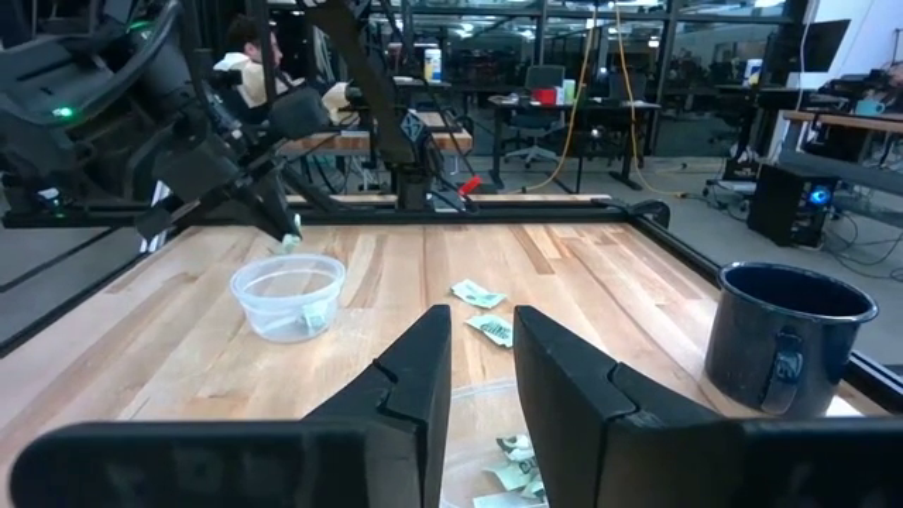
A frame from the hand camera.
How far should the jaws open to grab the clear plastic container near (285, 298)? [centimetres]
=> Probably around 8.6 cm.
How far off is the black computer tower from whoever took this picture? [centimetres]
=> Maybe 294.2 cm.
